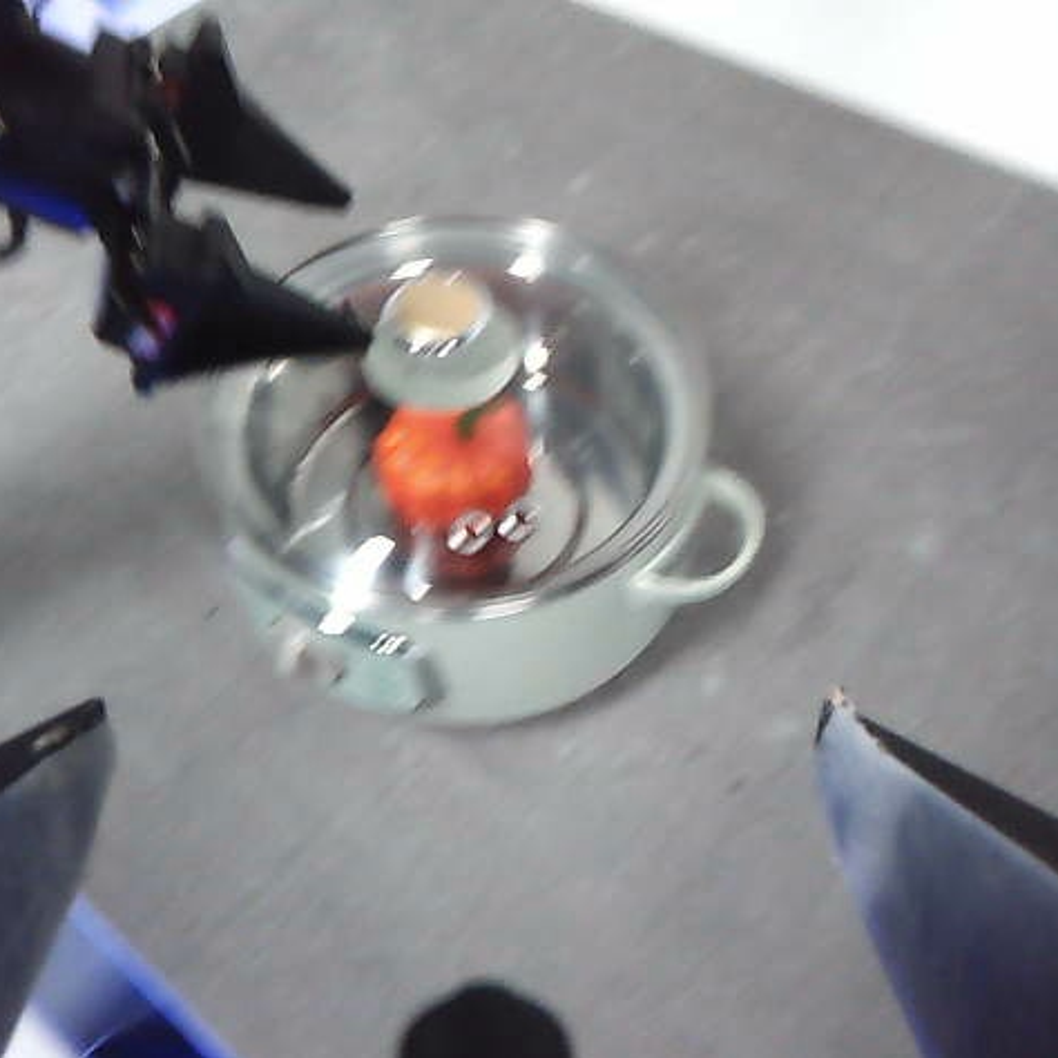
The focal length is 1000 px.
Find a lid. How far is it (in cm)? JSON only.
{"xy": [512, 436], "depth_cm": 49.7}
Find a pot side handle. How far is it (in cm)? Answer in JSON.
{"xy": [731, 492], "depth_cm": 45.7}
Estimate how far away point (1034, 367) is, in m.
0.631
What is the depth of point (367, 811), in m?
0.506
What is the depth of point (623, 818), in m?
0.497
